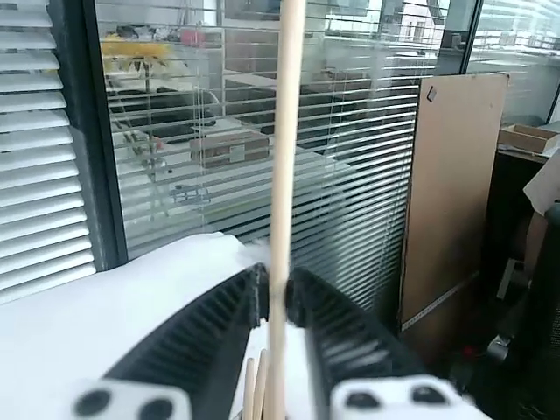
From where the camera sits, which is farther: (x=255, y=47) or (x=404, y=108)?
(x=404, y=108)

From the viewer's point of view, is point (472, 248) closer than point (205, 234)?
No

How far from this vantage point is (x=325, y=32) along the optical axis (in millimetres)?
775

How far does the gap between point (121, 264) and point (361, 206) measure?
0.595m

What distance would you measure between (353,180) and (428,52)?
38.1 cm

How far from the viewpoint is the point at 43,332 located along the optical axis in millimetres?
512

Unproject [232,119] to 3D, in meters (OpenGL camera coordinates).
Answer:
(-0.078, 0.154, -0.723)

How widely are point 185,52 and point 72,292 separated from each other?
40.2 cm

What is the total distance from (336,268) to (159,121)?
0.583m

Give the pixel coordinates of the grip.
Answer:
(286, 157)

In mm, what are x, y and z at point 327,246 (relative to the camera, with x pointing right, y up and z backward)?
(127, -102, -958)

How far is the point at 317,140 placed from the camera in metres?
0.844

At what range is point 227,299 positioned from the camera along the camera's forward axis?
10.9cm

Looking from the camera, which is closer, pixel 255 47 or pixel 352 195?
pixel 255 47

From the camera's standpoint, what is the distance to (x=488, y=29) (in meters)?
1.157

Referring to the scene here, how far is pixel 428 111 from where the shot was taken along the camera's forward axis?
2.942ft

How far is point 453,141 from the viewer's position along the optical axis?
101.1cm

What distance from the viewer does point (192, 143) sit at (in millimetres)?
689
